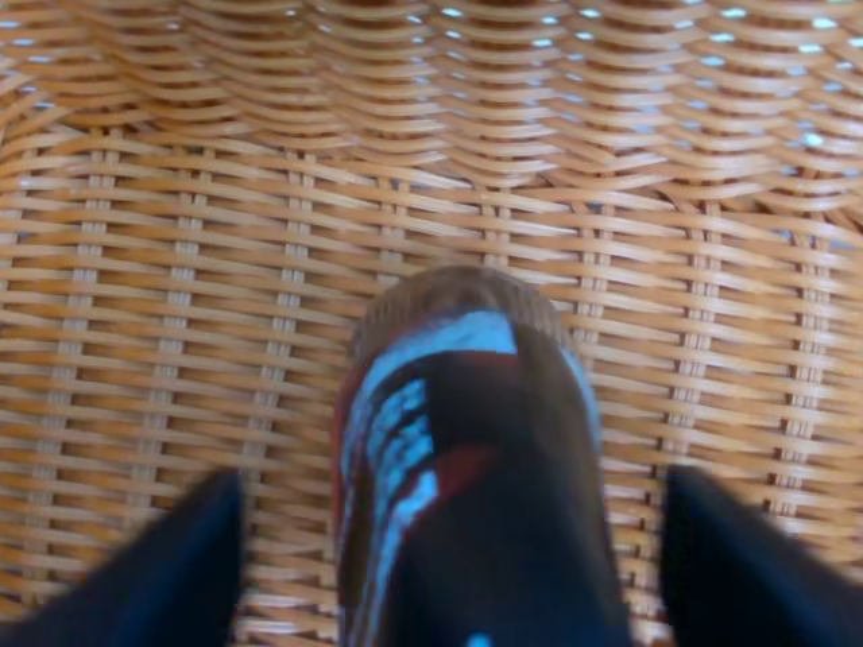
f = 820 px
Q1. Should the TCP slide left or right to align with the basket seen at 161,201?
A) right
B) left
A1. B)

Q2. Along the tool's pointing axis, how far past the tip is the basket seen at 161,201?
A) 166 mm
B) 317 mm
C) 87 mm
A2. C)

